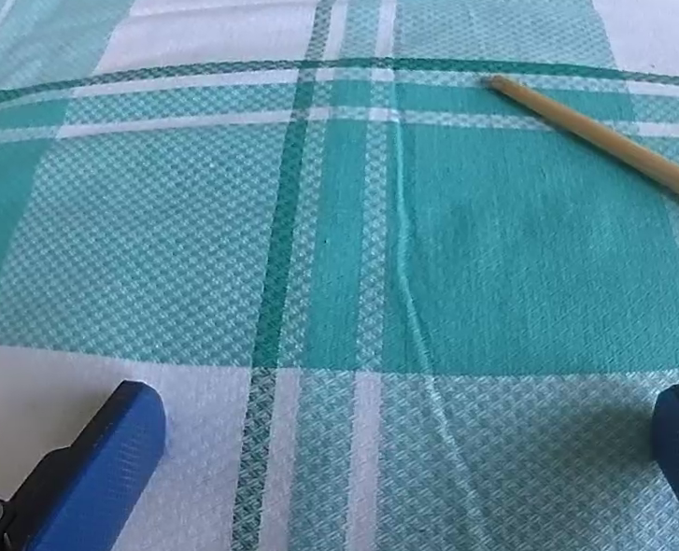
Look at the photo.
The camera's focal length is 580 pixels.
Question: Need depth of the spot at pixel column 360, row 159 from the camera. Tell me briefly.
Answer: About 147 millimeters from the camera.

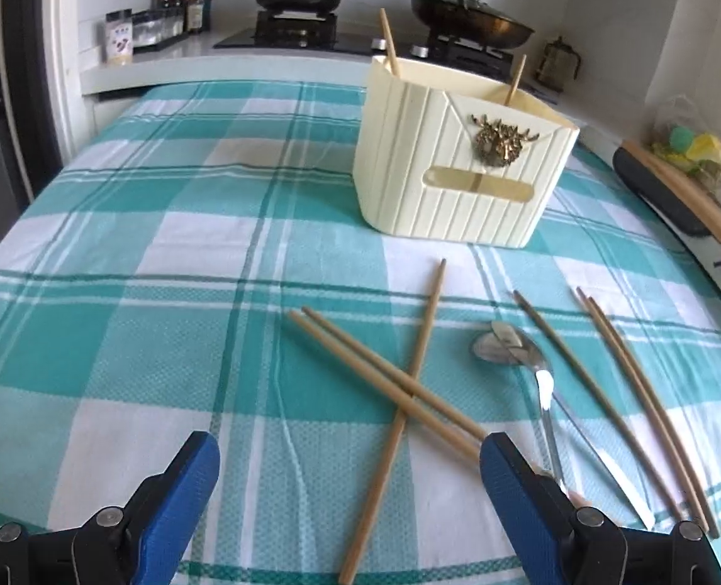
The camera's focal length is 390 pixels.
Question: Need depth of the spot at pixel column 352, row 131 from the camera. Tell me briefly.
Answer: About 476 millimeters from the camera.

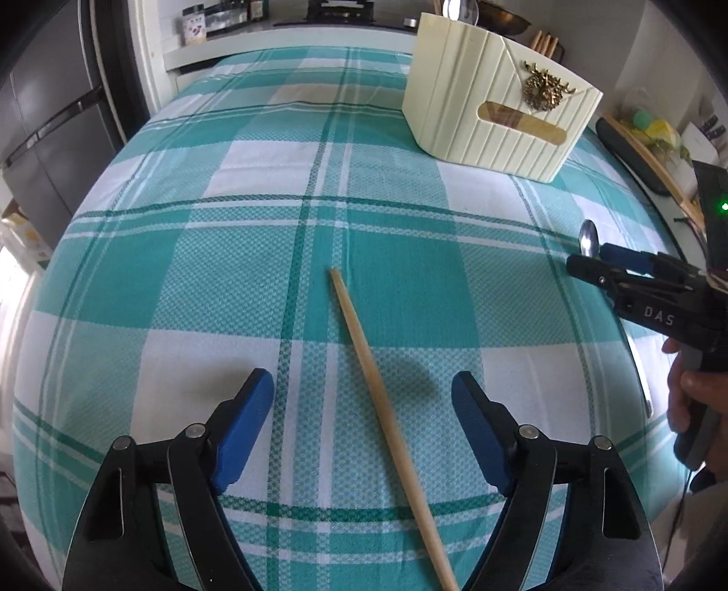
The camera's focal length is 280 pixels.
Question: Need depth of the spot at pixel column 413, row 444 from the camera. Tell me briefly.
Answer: About 111 millimeters from the camera.

